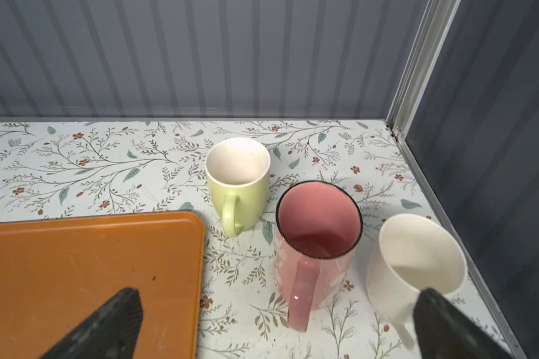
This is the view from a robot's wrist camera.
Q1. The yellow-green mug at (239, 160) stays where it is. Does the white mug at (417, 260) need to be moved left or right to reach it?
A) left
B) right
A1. A

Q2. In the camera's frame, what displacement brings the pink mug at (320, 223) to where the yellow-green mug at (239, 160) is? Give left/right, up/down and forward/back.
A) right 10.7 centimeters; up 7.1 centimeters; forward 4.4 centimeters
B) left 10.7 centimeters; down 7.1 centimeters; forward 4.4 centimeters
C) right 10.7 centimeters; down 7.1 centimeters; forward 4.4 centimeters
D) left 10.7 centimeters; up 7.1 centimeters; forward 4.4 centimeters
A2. D

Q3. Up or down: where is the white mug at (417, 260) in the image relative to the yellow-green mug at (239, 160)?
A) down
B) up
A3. A

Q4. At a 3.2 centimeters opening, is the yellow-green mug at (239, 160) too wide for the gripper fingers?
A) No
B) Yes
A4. B

